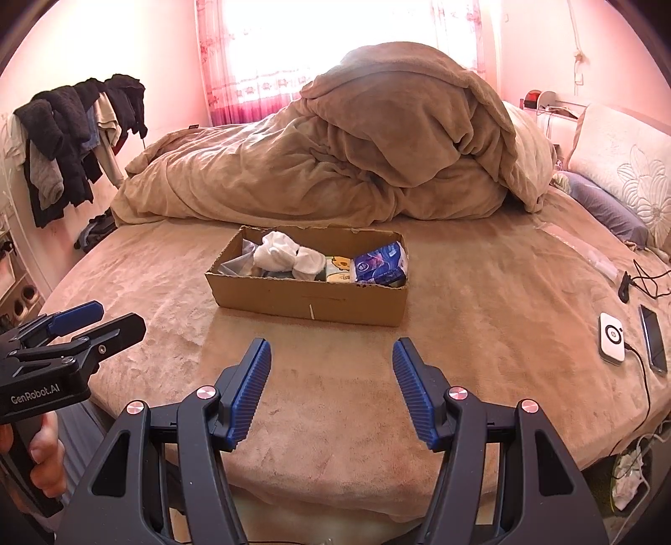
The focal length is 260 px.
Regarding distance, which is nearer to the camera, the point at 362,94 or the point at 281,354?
the point at 281,354

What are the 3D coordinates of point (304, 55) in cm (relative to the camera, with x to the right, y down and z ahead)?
(-27.5, -225.4, 193.7)

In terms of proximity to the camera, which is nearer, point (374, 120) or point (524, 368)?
point (524, 368)

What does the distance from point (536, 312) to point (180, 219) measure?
0.849 m

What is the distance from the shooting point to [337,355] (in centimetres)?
28.6

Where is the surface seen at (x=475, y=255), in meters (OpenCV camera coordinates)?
(0.261, -0.035, 0.418)

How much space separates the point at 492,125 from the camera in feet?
1.175

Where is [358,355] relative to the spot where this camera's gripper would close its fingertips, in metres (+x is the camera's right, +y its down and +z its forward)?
(0.030, 0.055, 0.155)

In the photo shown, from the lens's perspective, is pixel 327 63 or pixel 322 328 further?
pixel 327 63

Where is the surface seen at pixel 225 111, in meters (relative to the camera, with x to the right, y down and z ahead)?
(-1.223, -1.890, 2.379)

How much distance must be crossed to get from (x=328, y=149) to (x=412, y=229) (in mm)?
243

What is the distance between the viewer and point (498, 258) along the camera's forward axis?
1.335 feet

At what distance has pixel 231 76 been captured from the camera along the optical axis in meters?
2.096

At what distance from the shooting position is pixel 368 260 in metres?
0.324

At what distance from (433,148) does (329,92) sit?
206 mm

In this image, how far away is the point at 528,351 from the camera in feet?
0.819

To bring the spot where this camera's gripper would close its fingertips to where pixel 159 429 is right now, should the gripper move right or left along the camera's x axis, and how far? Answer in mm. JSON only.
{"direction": "left", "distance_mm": 60}

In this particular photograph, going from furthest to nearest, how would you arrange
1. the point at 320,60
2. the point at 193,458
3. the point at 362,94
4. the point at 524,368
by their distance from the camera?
the point at 320,60 > the point at 362,94 > the point at 524,368 > the point at 193,458

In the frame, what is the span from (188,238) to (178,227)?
11.2 cm

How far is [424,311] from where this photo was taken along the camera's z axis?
1.066ft

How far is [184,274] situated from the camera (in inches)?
16.63

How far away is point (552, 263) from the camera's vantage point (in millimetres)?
376

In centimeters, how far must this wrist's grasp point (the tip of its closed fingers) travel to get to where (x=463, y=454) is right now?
8.6

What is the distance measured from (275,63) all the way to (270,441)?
119.48 inches

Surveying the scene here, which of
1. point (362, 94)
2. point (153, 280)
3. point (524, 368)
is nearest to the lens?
point (524, 368)

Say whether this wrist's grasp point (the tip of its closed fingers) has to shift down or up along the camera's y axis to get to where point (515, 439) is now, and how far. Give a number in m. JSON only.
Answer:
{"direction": "down", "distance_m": 0.019}

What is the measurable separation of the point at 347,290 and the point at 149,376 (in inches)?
11.18
